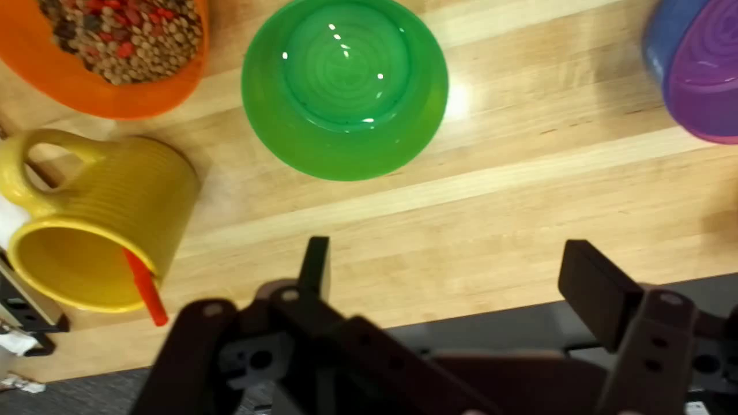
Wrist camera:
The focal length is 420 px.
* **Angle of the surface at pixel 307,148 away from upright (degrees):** 14
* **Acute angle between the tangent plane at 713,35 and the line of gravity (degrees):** 86
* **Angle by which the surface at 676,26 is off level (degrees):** 85
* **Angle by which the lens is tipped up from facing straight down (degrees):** 42
